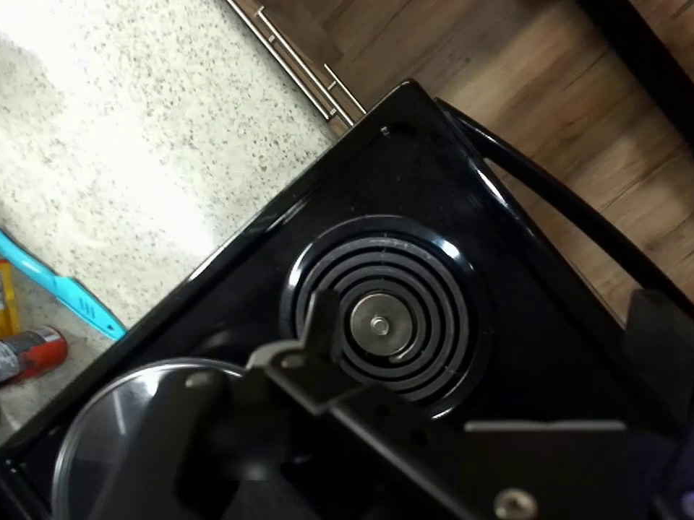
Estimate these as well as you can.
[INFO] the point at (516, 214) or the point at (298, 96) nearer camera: point at (516, 214)
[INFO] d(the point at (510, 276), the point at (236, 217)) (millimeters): 272
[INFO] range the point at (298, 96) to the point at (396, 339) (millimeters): 245
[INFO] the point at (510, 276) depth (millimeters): 424
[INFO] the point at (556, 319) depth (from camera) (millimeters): 417
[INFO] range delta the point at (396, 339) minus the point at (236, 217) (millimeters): -82
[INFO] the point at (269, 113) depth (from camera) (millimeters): 511
